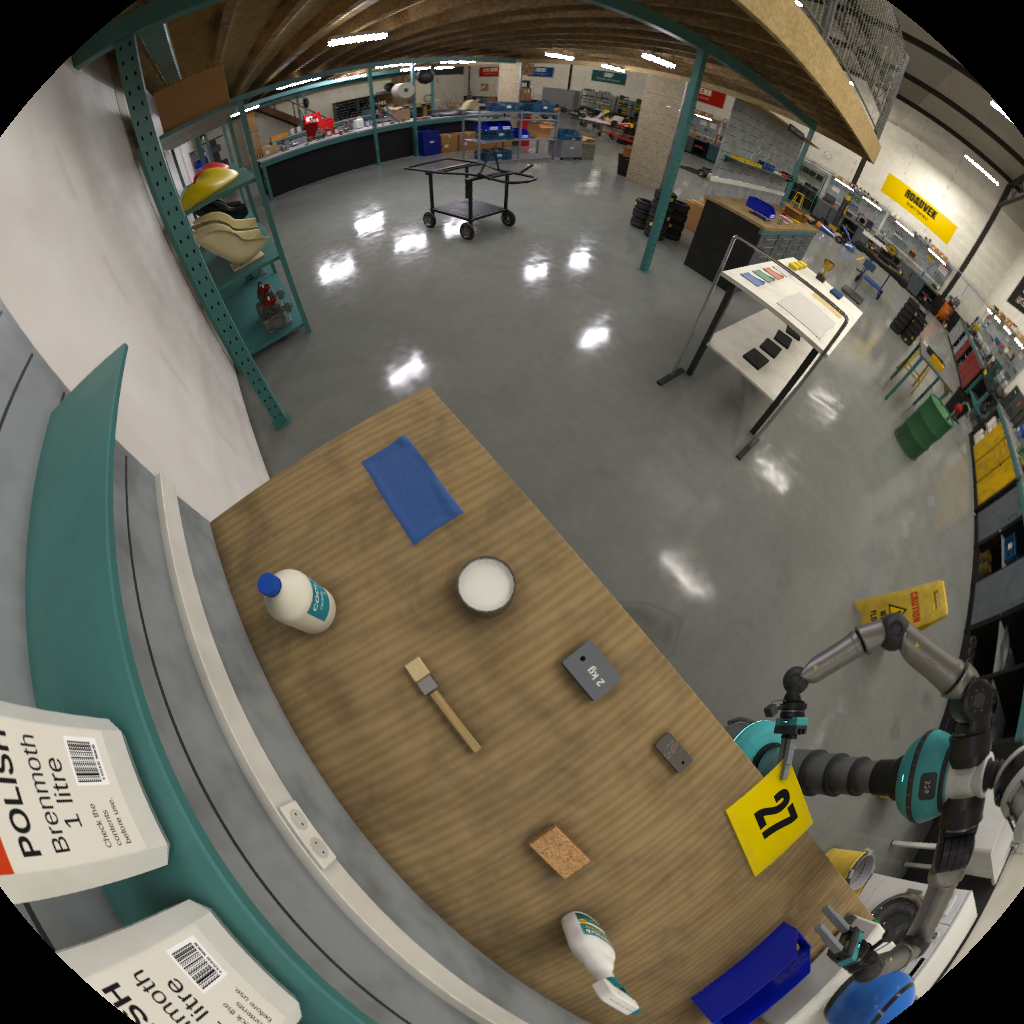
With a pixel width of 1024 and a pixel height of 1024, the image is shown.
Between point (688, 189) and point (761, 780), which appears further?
point (688, 189)

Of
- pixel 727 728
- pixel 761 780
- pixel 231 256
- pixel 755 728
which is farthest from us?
pixel 231 256

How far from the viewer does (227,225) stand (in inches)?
64.96

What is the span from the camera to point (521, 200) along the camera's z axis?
151.50 inches

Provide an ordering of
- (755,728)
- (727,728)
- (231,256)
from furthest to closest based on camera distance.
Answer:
(231,256), (727,728), (755,728)

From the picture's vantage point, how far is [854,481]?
6.809ft

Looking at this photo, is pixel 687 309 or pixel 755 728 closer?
pixel 755 728

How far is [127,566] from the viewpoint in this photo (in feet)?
1.201

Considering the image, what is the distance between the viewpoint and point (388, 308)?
253.1cm

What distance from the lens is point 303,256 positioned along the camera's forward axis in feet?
10.037

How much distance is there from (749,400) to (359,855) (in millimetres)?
3062

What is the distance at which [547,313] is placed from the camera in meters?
2.556

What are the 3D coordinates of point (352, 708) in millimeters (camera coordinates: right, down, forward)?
(-306, 377, 623)

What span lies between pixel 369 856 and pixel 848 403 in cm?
429.3

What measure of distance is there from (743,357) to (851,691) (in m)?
2.179

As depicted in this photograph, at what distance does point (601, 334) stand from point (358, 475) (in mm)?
2246

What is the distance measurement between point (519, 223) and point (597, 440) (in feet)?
10.356

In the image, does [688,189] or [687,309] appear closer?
[687,309]

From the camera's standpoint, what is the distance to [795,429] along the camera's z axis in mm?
2233

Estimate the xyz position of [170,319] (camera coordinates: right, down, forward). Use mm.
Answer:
(-1454, -819, 1014)

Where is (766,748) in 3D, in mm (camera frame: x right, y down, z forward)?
(923, 857, 983)

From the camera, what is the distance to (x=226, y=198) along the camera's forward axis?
534.5 cm

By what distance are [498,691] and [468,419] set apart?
1.641 metres
